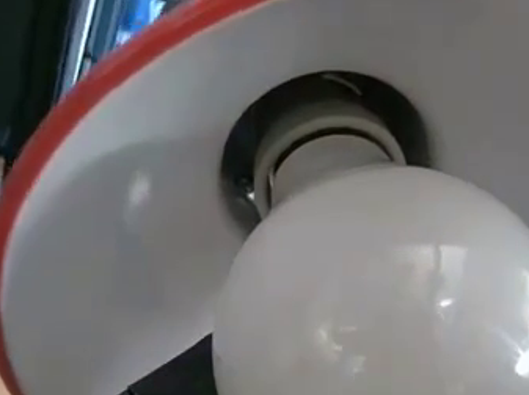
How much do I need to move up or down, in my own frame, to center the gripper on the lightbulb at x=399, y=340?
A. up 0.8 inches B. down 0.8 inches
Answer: A.
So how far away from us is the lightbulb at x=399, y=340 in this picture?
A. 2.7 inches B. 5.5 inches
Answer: A.
